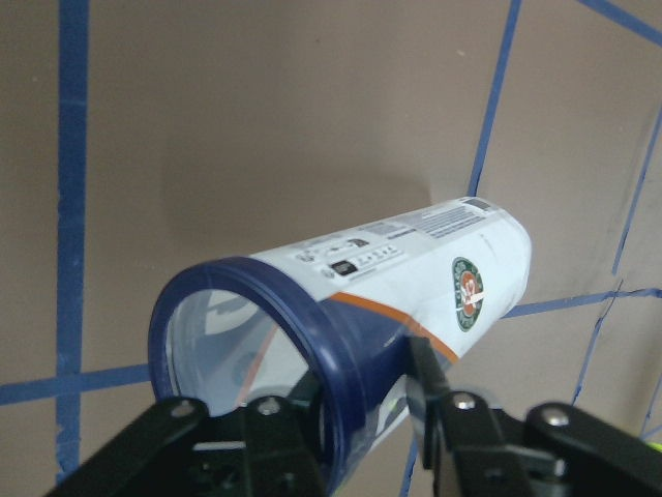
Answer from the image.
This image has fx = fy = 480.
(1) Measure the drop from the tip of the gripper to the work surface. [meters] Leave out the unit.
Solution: 0.109
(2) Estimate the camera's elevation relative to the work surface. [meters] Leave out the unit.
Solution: 0.215
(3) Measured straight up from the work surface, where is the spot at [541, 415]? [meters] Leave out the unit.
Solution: 0.167
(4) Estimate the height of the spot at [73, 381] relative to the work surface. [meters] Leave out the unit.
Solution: 0.000
